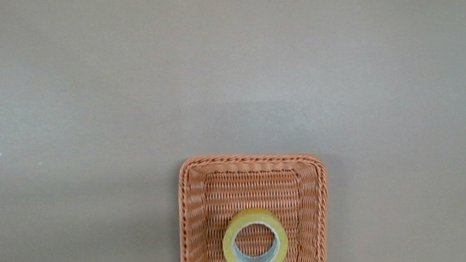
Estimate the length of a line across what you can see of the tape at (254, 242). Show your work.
Physical size ≈ 10.9 cm
Opposite edges: (223, 242), (287, 242)
Size in the image = 287 − 223 = 64 px
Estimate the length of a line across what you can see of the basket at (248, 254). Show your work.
Physical size ≈ 24.1 cm
Opposite edges: (180, 255), (325, 253)
Size in the image = √((325 − 180)² + (255 − 253)²) = 145 px
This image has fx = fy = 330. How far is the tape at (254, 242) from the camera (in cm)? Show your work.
Distance = focal length × physical size / size in the image = 330 × 10.9 / 64 = 56.2 cm
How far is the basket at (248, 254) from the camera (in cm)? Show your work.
Distance = focal length × physical size / size in the image = 330 × 24.1 / 145 = 54.8 cm
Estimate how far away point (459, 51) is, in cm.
60.3
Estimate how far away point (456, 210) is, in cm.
62.5
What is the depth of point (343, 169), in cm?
60.4
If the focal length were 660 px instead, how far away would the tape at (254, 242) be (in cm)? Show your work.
Distance = focal length × physical size / size in the image = 660 × 10.9 / 64 = 112.4 cm
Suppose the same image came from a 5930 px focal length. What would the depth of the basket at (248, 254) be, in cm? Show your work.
Distance = focal length × physical size / size in the image = 5930 × 24.1 / 145 = 985.6 cm
